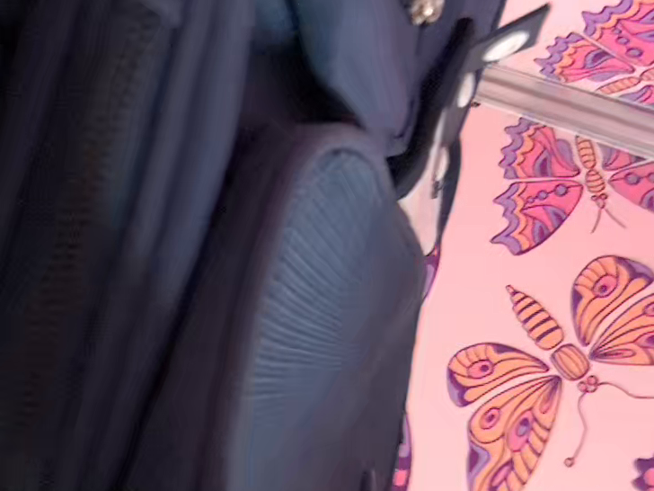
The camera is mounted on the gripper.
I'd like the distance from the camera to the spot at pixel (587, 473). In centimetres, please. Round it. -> 75 cm.
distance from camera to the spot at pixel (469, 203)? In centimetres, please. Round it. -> Around 84 cm.
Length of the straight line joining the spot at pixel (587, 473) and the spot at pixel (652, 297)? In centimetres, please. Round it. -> About 19 cm.
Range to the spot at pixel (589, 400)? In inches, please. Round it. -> Estimated at 30 in.
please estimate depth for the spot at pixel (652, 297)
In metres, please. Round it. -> I'd say 0.80 m.
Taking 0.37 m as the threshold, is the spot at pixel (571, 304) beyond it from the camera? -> Yes.
